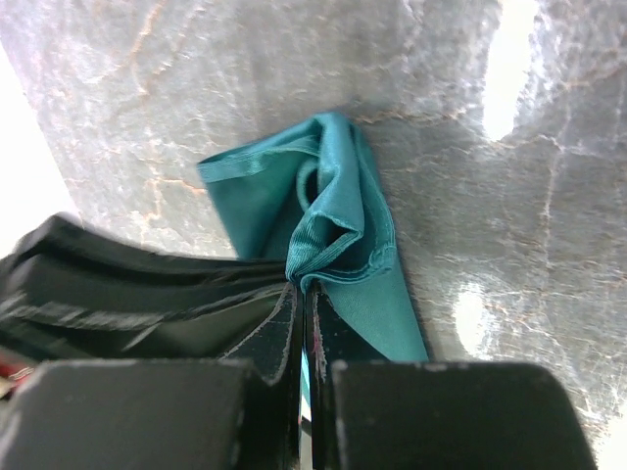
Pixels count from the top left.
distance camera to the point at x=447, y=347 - 16.6 centimeters
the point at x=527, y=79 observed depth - 10.2 centimeters
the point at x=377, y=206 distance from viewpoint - 14.0 centimeters
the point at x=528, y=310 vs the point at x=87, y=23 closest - the point at x=528, y=310
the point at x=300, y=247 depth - 13.4 centimeters
